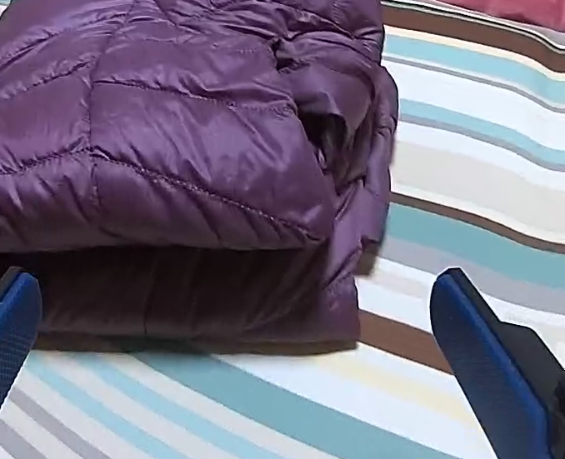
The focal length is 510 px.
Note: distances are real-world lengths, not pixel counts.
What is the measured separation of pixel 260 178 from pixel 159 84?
0.200 feet

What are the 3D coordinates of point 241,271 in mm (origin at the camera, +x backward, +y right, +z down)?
(-203, -16, 17)

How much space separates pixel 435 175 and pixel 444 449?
16.1 cm

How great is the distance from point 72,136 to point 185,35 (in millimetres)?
82

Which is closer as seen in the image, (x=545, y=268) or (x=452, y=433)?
(x=452, y=433)

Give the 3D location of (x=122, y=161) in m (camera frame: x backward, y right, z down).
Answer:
(-0.174, -0.056, -0.023)

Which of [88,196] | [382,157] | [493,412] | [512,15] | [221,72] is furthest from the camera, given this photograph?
[512,15]

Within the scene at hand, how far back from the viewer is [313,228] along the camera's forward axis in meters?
0.185

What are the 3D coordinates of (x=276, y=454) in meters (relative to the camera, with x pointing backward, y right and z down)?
(-0.180, -0.001, 0.085)

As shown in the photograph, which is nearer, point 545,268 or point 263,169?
point 263,169

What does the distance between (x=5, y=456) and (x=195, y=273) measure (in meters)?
0.112

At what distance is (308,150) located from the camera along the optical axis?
19.2 cm

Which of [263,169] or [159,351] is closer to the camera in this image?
[263,169]

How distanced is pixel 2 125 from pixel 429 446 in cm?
21.4

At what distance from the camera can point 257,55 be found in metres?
0.218

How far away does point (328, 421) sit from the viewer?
7.48 inches

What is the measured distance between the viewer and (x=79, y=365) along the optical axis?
207mm

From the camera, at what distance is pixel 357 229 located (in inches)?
8.52

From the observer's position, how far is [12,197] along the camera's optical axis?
6.81 inches

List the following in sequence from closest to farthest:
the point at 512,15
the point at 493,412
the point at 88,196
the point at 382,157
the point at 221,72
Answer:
the point at 493,412, the point at 88,196, the point at 221,72, the point at 382,157, the point at 512,15

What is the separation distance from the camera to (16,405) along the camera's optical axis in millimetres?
191

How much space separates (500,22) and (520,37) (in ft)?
0.114

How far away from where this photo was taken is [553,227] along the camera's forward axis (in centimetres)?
25.5
